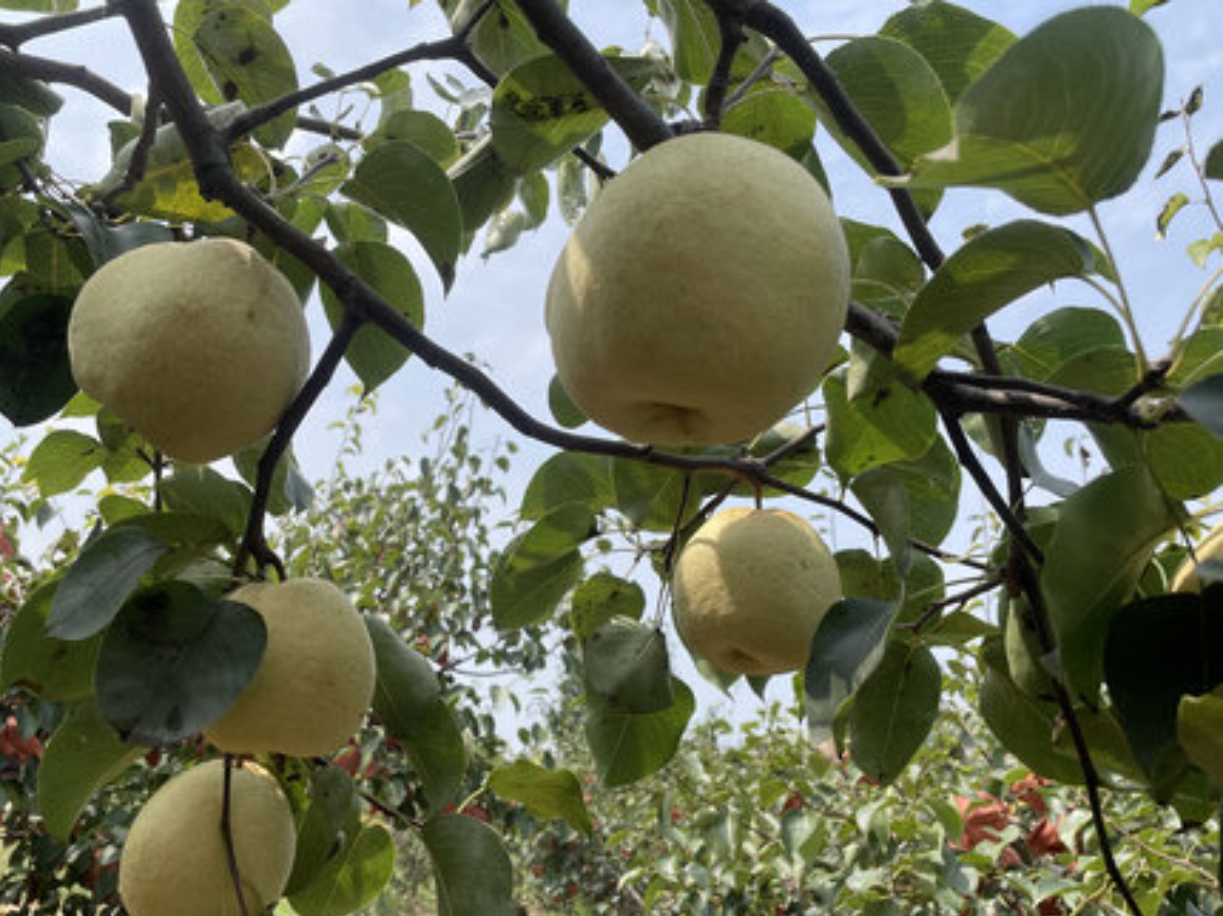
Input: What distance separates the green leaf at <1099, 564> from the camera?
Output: Depth: 47.1 centimeters.
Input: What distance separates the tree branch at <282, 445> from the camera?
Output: Depth: 55.3 centimeters.
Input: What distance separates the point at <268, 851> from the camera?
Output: Depth: 60.9 centimeters.
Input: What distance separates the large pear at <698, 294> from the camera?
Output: Depth: 44.7 centimeters.
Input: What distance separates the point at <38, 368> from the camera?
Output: Depth: 63.9 centimeters.
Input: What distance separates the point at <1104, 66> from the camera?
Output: Depth: 42.0 centimeters.
